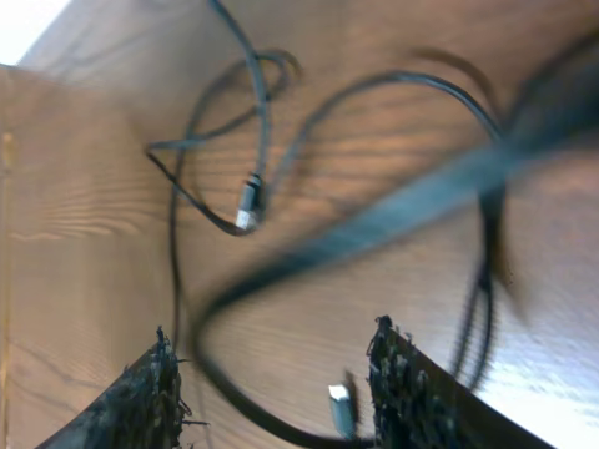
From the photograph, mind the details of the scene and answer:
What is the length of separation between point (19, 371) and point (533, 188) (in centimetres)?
82.2

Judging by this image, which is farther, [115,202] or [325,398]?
[115,202]

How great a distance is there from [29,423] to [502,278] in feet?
2.501

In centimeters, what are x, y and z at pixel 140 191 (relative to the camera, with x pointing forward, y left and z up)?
(41.1, 16.7, 3.5)

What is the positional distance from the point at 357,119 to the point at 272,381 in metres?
0.187

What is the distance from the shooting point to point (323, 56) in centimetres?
26.3

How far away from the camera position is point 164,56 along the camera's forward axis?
38.4 centimetres

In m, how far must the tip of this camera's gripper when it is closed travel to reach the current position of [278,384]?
0.205

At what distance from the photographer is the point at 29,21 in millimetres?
609

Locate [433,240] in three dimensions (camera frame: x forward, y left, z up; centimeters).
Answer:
(21.7, -6.9, -0.8)

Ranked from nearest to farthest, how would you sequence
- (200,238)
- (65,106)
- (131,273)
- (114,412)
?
(114,412) → (200,238) → (131,273) → (65,106)

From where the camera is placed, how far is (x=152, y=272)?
39.2 cm

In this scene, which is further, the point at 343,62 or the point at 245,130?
the point at 245,130

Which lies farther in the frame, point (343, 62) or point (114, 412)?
point (343, 62)

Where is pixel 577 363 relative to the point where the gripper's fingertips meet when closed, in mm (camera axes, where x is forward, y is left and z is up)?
(84, -124, -24)

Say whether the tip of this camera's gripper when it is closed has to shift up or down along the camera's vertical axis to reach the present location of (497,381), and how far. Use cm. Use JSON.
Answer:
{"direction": "down", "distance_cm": 3.9}

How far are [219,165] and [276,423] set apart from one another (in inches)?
7.88

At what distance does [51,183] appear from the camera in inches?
22.82

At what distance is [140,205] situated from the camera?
16.07 inches

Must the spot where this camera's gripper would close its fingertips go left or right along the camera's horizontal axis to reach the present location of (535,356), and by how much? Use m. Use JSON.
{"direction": "right", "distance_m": 0.113}

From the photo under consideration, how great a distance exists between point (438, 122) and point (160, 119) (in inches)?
10.82

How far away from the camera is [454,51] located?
211 mm

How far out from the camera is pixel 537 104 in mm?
188

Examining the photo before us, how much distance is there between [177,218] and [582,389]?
30.5cm

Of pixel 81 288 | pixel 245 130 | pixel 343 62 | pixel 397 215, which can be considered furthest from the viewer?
pixel 81 288

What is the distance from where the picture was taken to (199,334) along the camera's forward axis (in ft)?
1.124

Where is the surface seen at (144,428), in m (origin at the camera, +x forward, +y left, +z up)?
(0.066, 0.026, -0.034)
